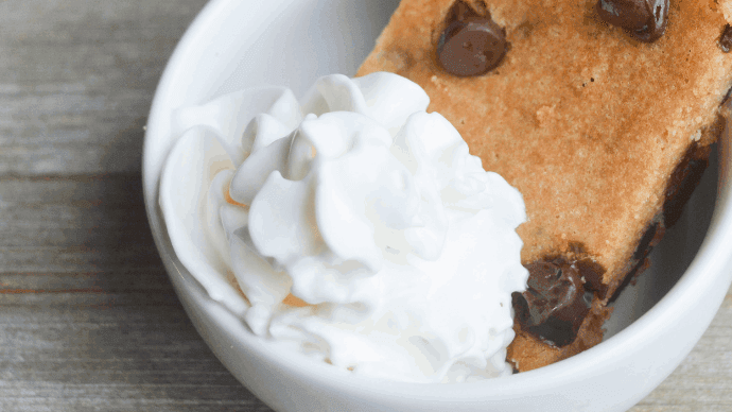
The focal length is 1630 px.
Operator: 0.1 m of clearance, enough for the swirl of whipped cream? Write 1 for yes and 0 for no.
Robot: 1
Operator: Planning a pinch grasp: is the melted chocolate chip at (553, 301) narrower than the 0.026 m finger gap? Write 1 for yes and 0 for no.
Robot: 1
